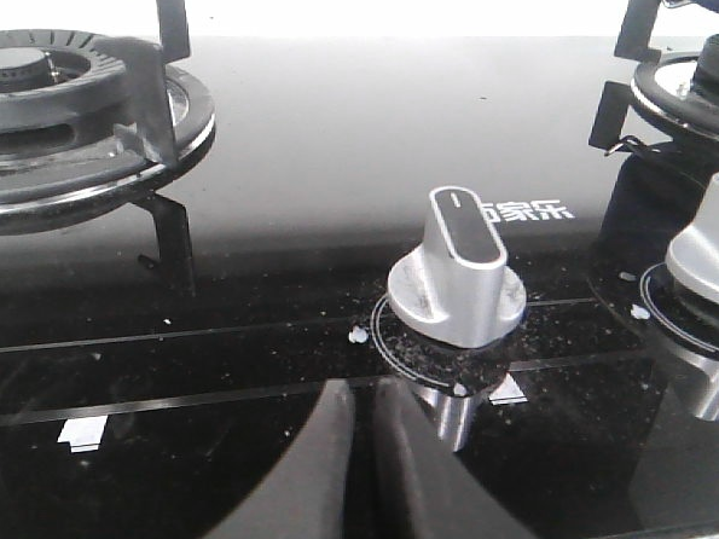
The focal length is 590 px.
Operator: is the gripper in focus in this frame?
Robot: No, it's blurry
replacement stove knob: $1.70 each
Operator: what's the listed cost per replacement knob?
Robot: $1.70 each
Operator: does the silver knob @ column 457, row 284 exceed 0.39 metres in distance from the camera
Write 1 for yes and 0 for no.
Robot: 0
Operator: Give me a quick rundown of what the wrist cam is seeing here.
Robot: It's a close view of a glossy black gas cooktop with burners at the upper left and upper right. A silver control knob sits right of center, with part of another at the right edge. Blurry dark gripper fingers poke in from the bottom.
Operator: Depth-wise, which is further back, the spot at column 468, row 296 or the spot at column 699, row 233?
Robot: The spot at column 699, row 233.
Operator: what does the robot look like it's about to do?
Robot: Probably turn a stove knob
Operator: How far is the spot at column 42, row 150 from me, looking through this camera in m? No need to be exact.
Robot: Approx. 0.27 metres.
